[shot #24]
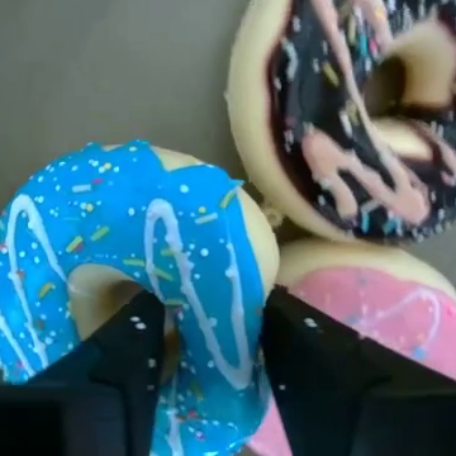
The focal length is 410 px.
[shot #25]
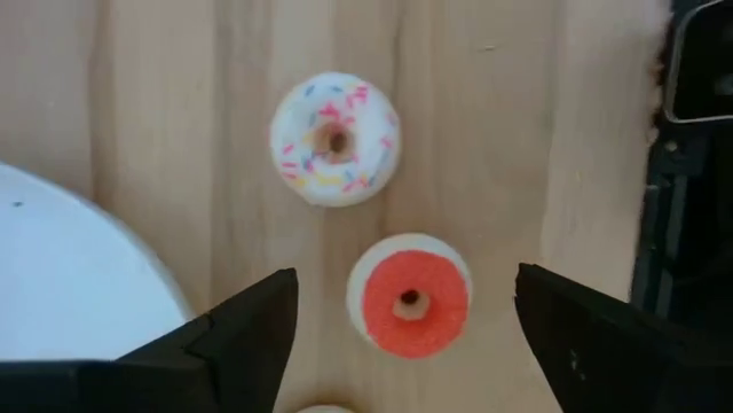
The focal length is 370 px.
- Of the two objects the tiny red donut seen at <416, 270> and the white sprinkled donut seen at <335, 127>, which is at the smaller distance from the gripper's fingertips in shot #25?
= tiny red donut
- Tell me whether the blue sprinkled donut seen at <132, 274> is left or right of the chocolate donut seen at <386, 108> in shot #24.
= left
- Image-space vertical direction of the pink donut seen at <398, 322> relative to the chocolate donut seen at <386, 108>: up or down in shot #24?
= down
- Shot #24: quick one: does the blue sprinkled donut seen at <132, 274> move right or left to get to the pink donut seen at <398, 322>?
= right
